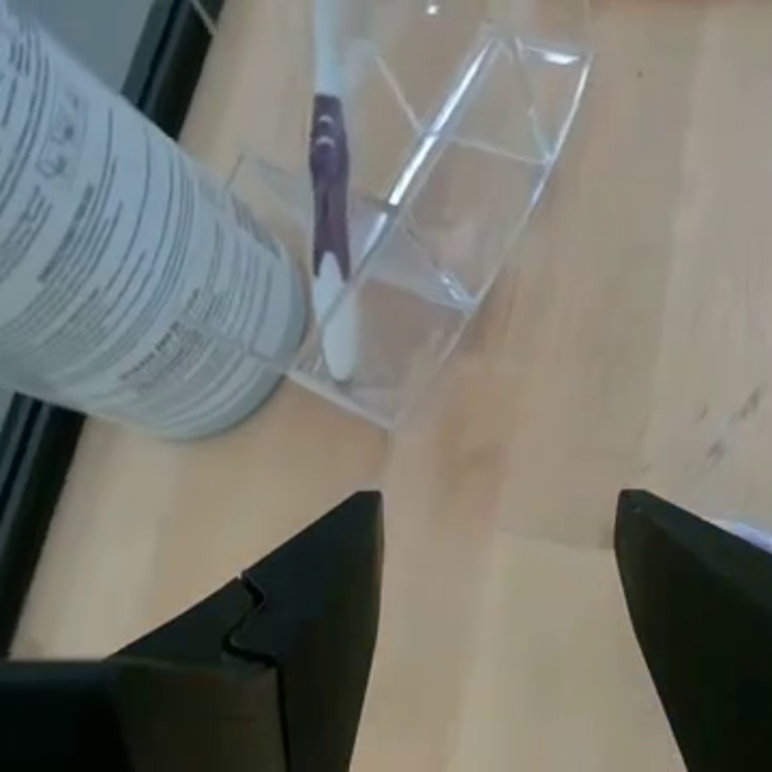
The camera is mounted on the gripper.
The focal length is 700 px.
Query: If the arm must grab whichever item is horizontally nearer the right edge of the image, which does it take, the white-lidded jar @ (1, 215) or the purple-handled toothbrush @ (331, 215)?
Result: the purple-handled toothbrush
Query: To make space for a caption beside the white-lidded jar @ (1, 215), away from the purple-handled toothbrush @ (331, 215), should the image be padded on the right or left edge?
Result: left
